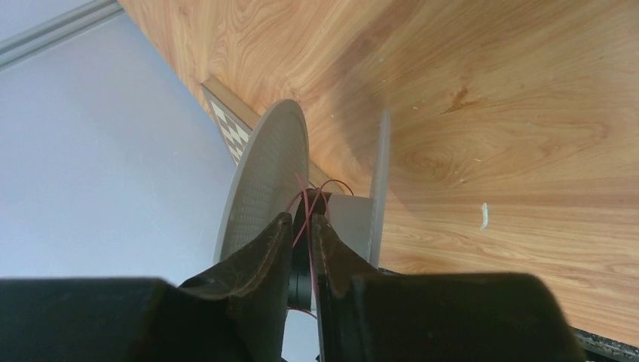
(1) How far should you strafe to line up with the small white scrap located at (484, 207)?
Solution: Roughly 5.1in right.
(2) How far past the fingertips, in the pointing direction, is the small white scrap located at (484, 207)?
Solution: Around 2.1in forward.
